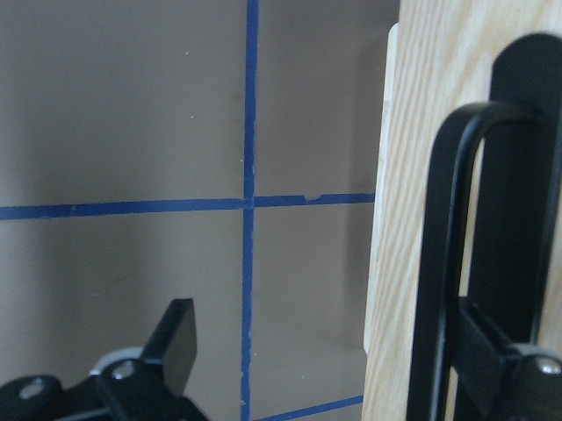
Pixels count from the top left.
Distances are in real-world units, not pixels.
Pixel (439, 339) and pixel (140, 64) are eleven inches apart.
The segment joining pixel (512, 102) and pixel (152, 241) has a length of eleven inches.
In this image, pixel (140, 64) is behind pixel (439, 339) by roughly seven inches.
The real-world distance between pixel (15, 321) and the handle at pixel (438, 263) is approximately thirteen inches.
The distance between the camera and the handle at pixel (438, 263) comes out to five inches.
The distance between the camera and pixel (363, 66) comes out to fifteen inches.
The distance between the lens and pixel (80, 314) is thirteen inches.
